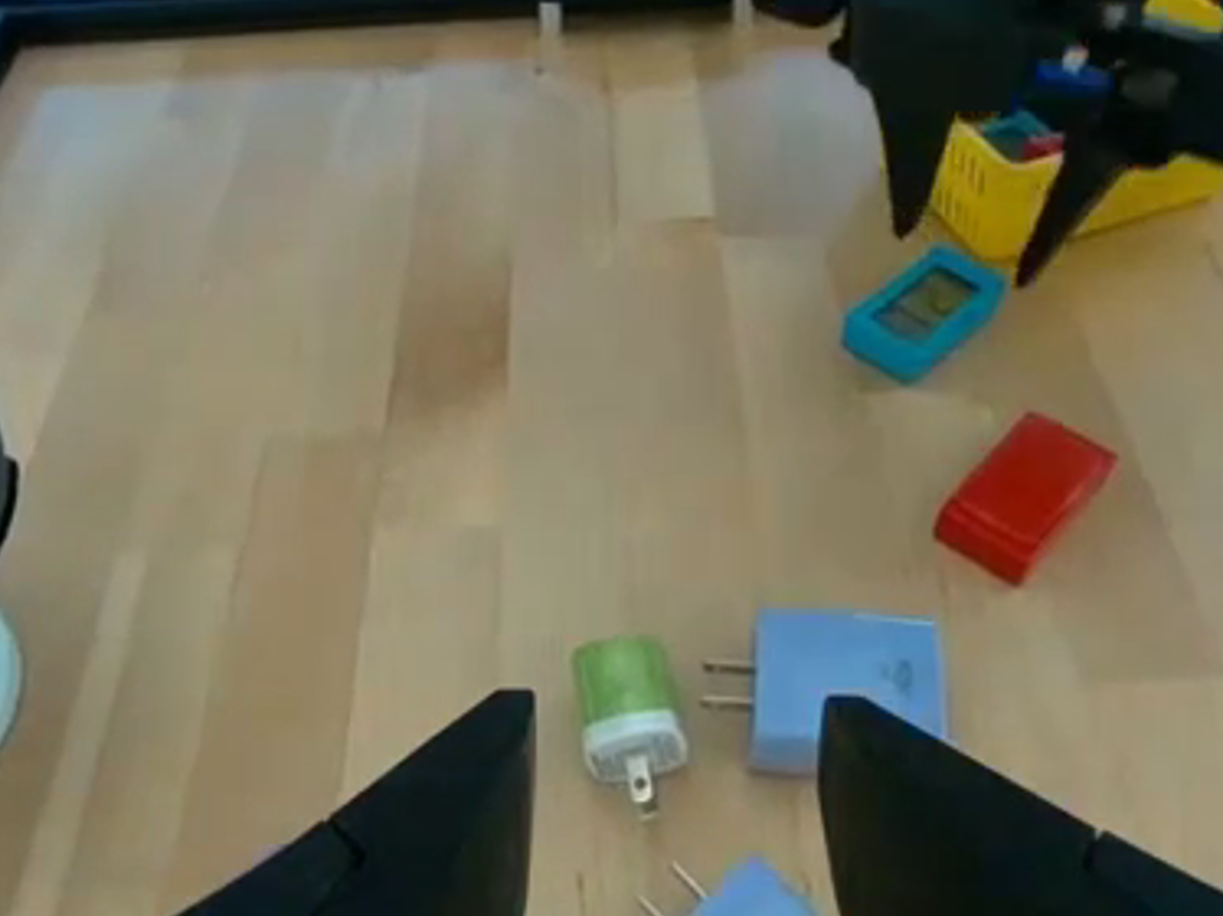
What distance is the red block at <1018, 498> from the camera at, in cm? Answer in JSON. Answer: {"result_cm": 35.9}
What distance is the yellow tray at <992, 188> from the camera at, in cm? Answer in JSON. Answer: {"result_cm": 41.9}
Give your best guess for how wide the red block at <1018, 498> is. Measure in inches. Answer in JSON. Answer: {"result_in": 1.3}
